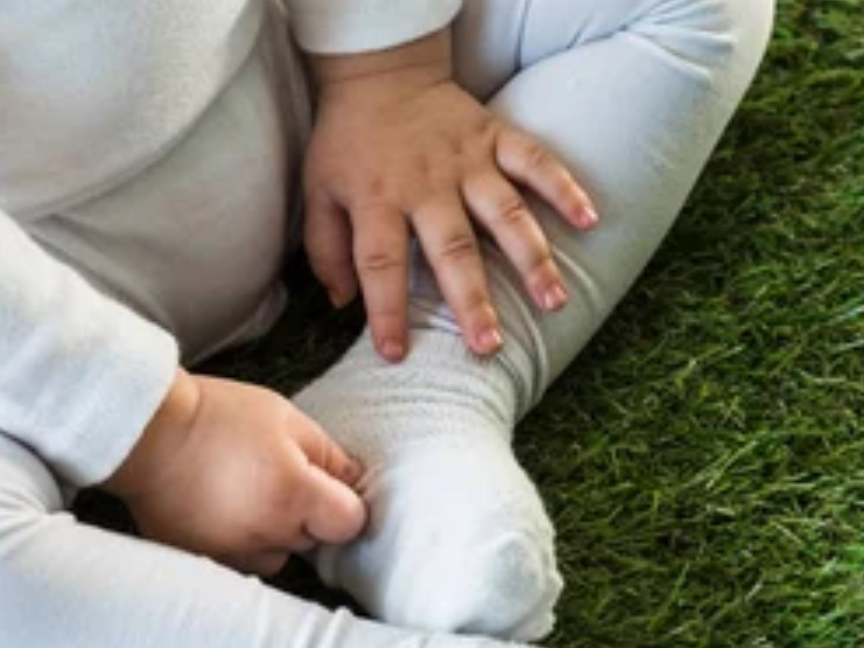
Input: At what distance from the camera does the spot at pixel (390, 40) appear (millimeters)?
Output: 1137 millimeters
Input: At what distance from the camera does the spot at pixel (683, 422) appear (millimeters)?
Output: 1137 millimeters
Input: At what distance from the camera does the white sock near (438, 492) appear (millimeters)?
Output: 1069 millimeters
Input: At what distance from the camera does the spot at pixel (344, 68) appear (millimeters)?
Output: 1142 millimeters
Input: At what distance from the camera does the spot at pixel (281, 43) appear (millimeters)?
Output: 1149 millimeters
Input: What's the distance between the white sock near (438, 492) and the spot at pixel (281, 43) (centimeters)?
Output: 15.7 centimeters
